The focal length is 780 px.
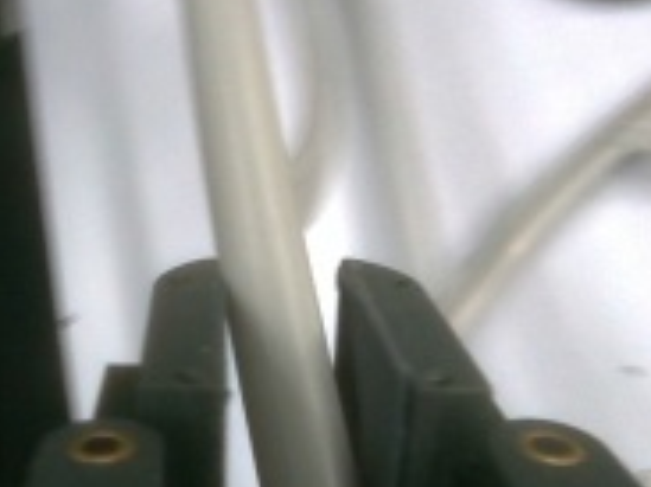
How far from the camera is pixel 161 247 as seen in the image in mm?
223

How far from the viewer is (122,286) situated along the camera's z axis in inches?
8.59

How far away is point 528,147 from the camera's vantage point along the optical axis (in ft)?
0.756

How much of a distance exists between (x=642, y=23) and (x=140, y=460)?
229mm

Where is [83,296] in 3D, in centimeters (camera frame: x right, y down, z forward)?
(-7.0, 1.6, 21.7)

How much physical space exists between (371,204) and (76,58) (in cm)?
11.6

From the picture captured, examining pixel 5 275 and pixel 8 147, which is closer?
pixel 5 275

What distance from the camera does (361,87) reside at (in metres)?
0.244

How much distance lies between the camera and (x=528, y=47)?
0.246 m

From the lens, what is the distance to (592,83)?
23.9cm

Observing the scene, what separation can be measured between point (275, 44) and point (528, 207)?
0.096m

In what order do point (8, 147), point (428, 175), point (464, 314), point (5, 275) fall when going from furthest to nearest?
point (8, 147), point (5, 275), point (428, 175), point (464, 314)

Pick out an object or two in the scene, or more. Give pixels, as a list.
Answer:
- rod [265, 360]

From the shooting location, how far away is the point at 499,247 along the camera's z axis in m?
0.214

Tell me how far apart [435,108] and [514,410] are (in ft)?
0.302

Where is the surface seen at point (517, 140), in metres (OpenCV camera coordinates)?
(0.053, -0.029, 0.232)

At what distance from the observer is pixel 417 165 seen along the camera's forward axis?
0.230 meters
